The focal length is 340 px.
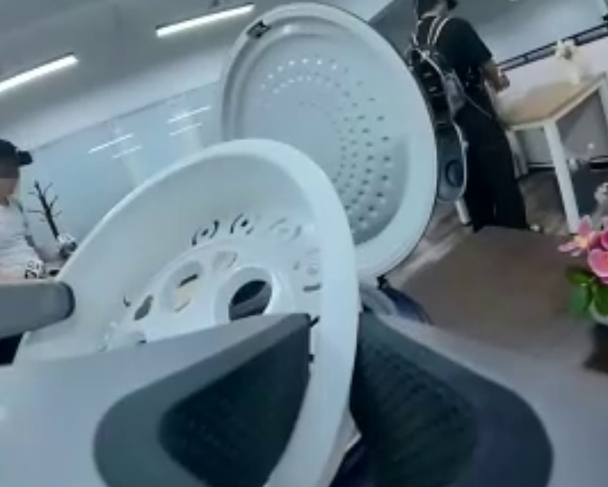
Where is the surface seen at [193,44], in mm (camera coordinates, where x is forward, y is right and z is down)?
(4635, -1795, -2972)

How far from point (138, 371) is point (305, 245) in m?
0.08

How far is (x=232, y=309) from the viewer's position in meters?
0.17

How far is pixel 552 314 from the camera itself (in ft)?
1.43

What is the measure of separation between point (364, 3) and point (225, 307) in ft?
14.09

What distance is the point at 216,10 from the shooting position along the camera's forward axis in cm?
343.7

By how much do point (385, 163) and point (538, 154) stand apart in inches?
118.27

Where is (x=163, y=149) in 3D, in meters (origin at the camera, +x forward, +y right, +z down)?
(4.880, -2.126, -1.316)

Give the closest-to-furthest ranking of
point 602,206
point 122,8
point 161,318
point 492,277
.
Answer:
point 161,318 → point 492,277 → point 602,206 → point 122,8

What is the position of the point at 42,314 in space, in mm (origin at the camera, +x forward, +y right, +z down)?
(177, -146, 47)

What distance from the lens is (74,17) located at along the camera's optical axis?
3378 millimetres

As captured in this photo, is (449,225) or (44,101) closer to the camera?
(449,225)

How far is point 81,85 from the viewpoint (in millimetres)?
4301

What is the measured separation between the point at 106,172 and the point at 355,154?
17.651ft

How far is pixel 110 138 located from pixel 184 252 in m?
5.45

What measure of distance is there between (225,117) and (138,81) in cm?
531.8

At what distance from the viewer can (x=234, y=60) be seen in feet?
1.03

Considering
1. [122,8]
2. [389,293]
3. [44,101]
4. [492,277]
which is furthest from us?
[44,101]

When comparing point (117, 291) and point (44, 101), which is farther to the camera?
point (44, 101)

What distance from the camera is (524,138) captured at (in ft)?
8.28

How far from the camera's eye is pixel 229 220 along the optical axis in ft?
0.59

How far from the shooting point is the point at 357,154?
0.28 metres
